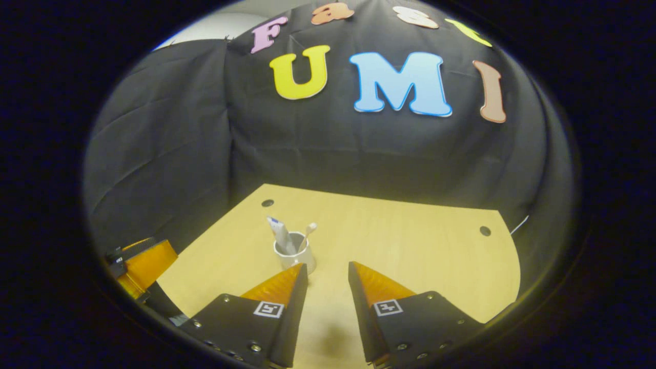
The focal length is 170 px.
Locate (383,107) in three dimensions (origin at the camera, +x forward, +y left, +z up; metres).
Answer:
(0.466, -0.199, 0.355)

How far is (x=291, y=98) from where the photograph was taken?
1.934 ft

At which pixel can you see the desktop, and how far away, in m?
[410, 241], 0.444 m

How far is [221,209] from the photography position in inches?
42.25

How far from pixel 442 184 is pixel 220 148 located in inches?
46.62

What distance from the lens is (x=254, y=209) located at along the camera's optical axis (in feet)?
2.194

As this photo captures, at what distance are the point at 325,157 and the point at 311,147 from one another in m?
0.077

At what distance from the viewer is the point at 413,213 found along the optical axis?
554 mm

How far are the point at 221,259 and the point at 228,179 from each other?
0.751m

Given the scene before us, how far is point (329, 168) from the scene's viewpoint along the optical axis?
2.301ft

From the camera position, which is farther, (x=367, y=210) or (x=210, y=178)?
(x=210, y=178)

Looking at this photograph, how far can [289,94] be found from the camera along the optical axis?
581 mm

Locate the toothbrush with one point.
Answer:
(312,226)

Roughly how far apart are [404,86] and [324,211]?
58.4 cm

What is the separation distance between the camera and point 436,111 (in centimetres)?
37.9

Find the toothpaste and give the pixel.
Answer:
[279,233]

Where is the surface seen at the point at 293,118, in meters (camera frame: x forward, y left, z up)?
(0.645, 0.133, 0.405)

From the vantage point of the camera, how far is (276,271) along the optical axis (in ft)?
1.299

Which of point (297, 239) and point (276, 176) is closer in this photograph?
point (297, 239)

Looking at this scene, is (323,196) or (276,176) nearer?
(323,196)

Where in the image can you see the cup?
[296,254]
